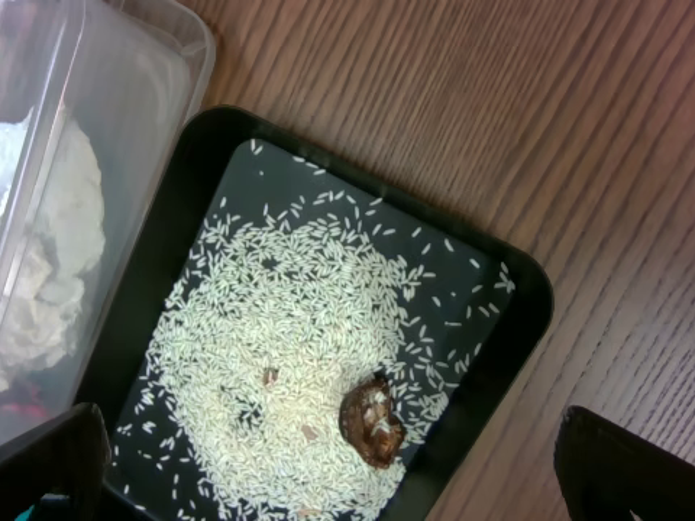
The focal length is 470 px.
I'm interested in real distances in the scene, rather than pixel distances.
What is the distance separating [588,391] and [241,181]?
21.1 centimetres

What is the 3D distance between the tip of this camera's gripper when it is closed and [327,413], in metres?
0.18

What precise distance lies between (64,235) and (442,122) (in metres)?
0.22

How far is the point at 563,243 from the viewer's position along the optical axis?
0.23 m

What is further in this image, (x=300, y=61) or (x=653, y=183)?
(x=300, y=61)

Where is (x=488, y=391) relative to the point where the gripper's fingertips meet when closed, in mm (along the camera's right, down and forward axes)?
(73, 29, 137)

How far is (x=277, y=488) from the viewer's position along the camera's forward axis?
27.7 centimetres

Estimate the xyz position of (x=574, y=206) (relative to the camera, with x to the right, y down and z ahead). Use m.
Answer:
(0.109, -0.026, 0.229)

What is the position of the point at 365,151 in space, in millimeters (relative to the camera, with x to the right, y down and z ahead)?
(9, -57, 245)

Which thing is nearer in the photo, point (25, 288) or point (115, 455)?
point (25, 288)

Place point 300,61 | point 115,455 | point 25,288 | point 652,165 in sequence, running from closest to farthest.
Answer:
point 652,165
point 300,61
point 25,288
point 115,455

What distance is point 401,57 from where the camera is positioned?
236 millimetres

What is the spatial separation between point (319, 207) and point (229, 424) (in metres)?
0.14

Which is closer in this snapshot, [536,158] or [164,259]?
[536,158]

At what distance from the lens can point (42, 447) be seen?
0.240 ft

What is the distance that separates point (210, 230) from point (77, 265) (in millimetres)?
80

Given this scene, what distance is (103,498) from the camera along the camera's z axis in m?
0.30

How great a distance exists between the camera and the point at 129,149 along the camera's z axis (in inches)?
10.30

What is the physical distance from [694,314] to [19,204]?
36.1 cm

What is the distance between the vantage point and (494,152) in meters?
0.23

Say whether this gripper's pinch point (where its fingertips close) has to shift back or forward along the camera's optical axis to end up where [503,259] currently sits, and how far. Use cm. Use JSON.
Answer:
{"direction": "forward", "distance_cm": 14.2}

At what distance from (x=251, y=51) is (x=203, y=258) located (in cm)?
11.7

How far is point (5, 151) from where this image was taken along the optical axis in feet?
0.90

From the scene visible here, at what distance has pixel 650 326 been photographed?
0.23 metres

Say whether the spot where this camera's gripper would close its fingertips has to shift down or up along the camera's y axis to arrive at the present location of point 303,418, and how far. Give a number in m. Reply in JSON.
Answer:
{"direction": "down", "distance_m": 0.056}

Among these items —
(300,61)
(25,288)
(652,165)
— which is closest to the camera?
(652,165)

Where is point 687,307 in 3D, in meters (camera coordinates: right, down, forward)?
(0.160, 0.022, 0.226)
